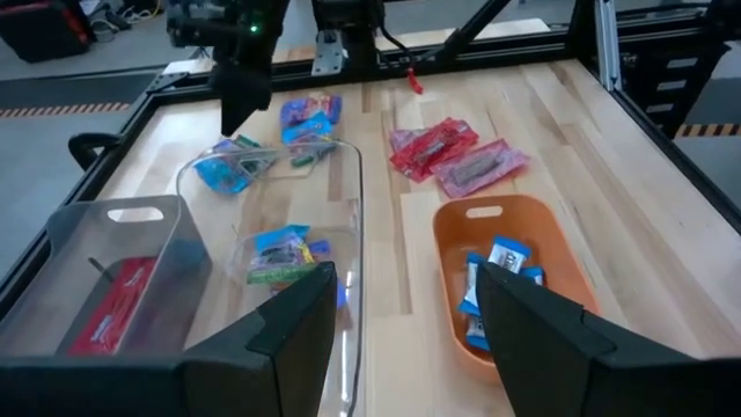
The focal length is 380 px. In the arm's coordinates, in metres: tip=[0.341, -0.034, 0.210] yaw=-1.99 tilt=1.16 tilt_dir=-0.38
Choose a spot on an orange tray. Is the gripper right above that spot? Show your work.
Orange tray: pixel (513, 216)
Where the gripper would land: below the picture
Offset right in the picture ~ 0.105 m
Offset up in the picture ~ 0.186 m
Picture right, in the arm's axes = (cos(yaw), sin(yaw)) = (cos(-1.99), sin(-1.99)) = (-0.407, -0.913)
Picture up, in the arm's axes = (-sin(yaw), cos(yaw)) = (0.913, -0.407)
Move = offset right * picture right + offset up * picture up = 0.105 * (-0.407, -0.913) + 0.186 * (0.913, -0.407) = (0.127, -0.172) m
New position = tip + move = (0.341, -0.034) + (0.127, -0.172) = (0.468, -0.206) m
Distance to move = sqrt(0.127**2 + (-0.172)**2) = 0.214 m
Lined up (within 0.02 m)? 0.214 >= 0.02, so no
